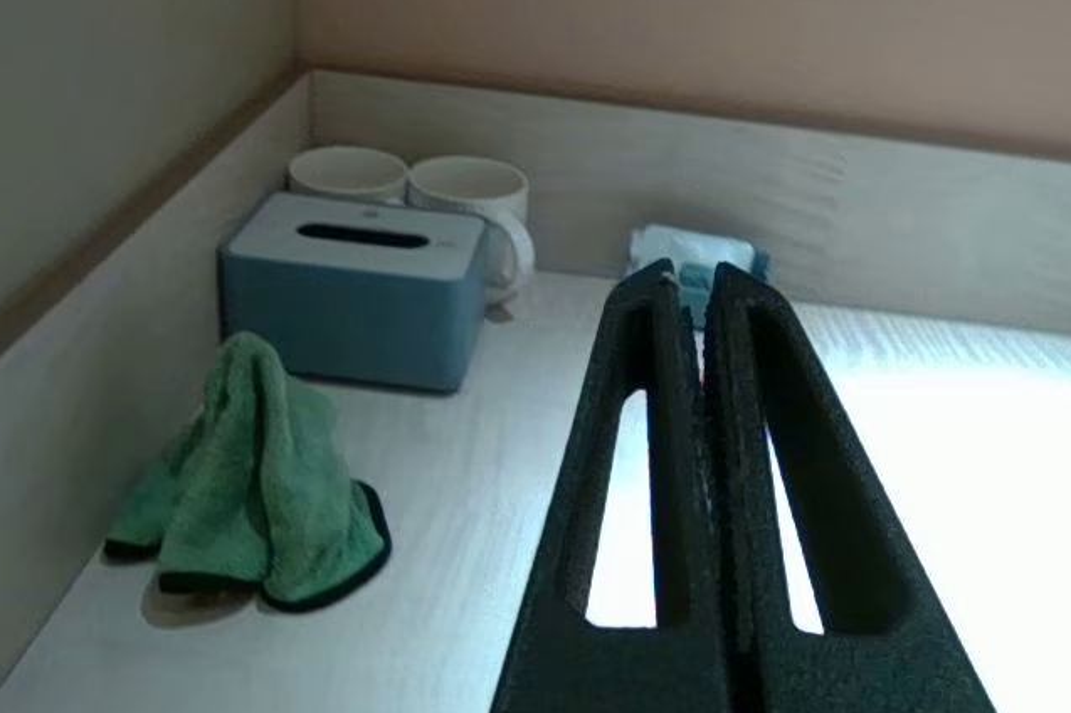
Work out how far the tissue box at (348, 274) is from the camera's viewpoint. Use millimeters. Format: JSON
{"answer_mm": 697}

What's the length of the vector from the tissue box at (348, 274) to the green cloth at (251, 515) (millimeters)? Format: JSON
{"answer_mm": 188}

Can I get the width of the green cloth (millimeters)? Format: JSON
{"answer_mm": 136}

